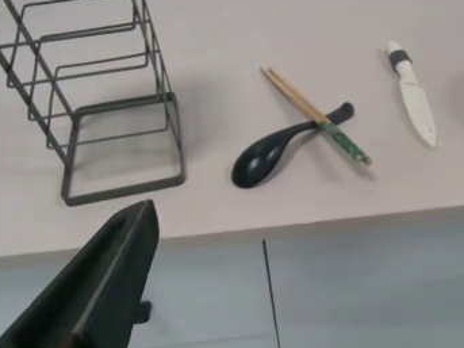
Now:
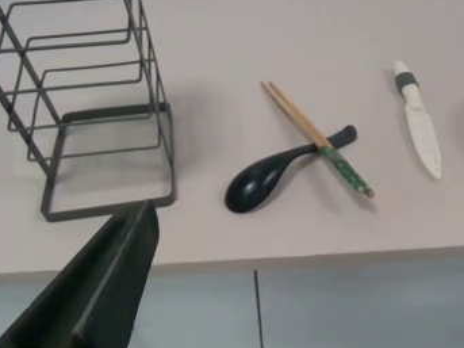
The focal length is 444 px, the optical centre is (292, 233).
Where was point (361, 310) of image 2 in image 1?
[368, 278]
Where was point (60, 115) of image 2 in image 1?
[73, 110]
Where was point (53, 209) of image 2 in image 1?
[72, 193]
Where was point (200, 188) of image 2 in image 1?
[208, 167]
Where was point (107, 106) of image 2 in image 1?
[116, 98]
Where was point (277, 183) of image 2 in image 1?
[280, 158]
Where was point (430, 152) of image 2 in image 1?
[425, 122]
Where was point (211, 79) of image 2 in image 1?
[213, 68]
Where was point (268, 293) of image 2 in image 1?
[277, 263]
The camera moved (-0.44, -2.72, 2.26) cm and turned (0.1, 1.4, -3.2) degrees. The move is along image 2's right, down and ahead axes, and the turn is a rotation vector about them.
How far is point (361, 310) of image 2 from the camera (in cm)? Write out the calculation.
Match in image 1: (368, 278)
Lens distortion: small
With the camera's turn undone = (368, 278) rotated by (-0.1, -1.4, 3.2) degrees = (354, 282)
Disparity in y = 282 - 310 = -28 px
Pixels from centre = 282 - 233 = 49 px
Depth = (focal length · move down - pixels from centre · move ahead) / disparity = (444 · (-2.72) - 49 · 2.26) / (-28) = (-1207.68 - 110.74) / (-28) = -1318.42 / (-28) = 47.1 cm
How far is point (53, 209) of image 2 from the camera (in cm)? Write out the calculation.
Match in image 1: (72, 193)
Lens distortion: small
With the camera's turn undone = (72, 193) rotated by (-0.1, -1.4, 3.2) degrees = (61, 181)
Disparity in y = 181 - 209 = -28 px
Pixels from centre = 181 - 233 = -52 px
Depth = (focal length · move down - pixels from centre · move ahead) / disparity = (444 · (-2.72) - (-52) · 2.26) / (-28) = (-1207.68 - (-117.52)) / (-28) = -1090.16 / (-28) = 38.9 cm
